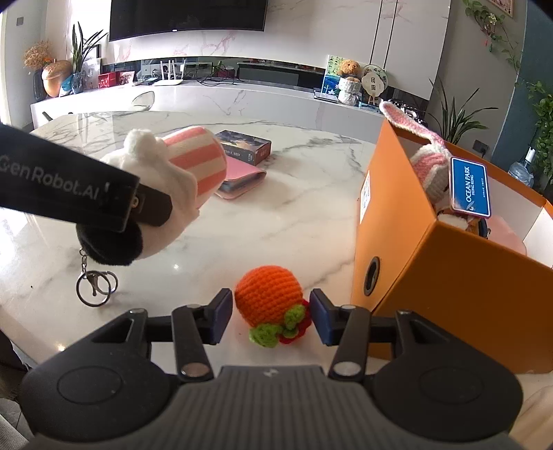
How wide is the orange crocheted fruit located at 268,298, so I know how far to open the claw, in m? 0.035 meters.
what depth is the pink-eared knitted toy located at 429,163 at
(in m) 0.191 meters.
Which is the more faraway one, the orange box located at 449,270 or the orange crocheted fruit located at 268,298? The orange crocheted fruit.
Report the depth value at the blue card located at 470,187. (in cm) 17.0 centimeters.
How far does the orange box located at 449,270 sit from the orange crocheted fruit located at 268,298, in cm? 9.2 centimeters.
